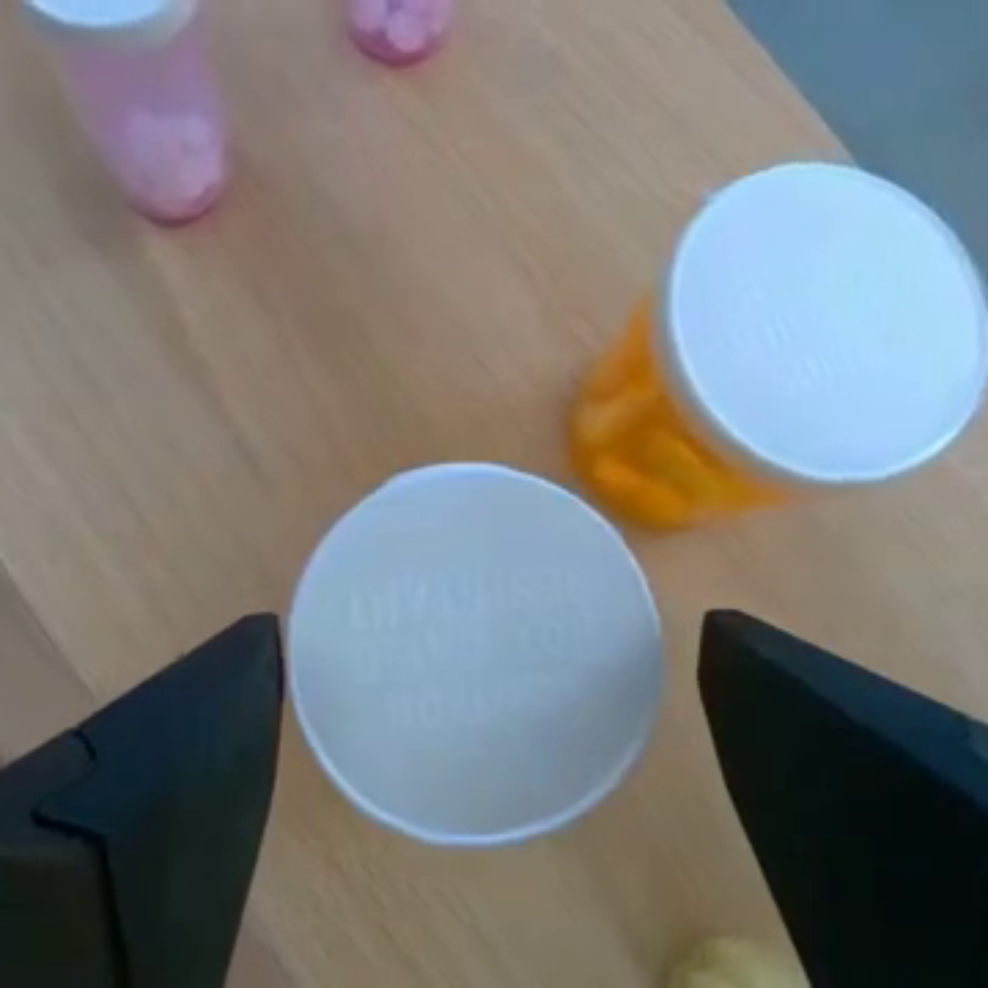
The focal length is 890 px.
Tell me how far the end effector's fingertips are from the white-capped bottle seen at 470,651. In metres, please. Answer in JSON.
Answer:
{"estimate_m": 0.010}
